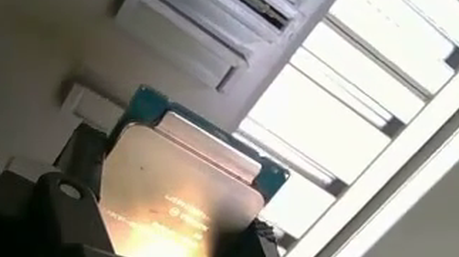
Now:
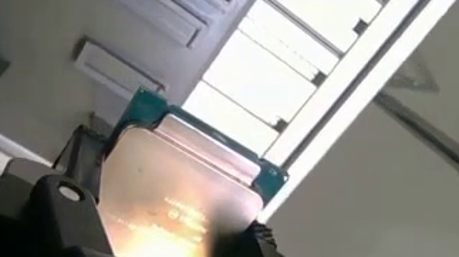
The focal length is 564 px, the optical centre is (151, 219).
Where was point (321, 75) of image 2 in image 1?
[398, 124]
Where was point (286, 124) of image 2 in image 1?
[346, 186]
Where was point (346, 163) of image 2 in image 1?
hidden
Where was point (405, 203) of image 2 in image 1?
[435, 216]
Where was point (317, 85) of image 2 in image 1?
[392, 137]
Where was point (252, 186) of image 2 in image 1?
moved
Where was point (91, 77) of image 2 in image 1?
hidden
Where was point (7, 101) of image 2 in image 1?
out of view
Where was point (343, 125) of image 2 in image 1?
[423, 189]
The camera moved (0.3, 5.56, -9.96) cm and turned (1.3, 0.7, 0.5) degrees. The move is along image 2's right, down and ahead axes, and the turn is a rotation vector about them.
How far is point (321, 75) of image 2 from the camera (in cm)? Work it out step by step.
In image 1: (398, 124)
Lens distortion: small
Without the rotation = (398, 124) rotated by (-1.3, -0.7, -0.5) degrees = (388, 135)
Shift in x = 388 - 321 = 67 px
Pixels from centre = 388 - 151 = 237 px
Depth = (focal length * move right - pixels from centre * move ahead) / shift = (564 * 0.3 - 237 * (-9.96)) / 67 = (169.2 - (-2360.52)) / 67 = 2529.72 / 67 = 37.8 cm
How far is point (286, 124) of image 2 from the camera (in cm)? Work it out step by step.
In image 1: (346, 186)
Lens distortion: small
Without the rotation = (346, 186) rotated by (-1.3, -0.7, -0.5) degrees = (338, 197)
Shift in y = 197 - 124 = 73 px
Pixels from centre = 197 - 219 = -22 px
Depth = (focal length * move down - pixels from centre * move ahead) / shift = (564 * 5.56 - (-22) * (-9.96)) / 73 = (3135.84 - 219.12) / 73 = 2916.72 / 73 = 40.0 cm
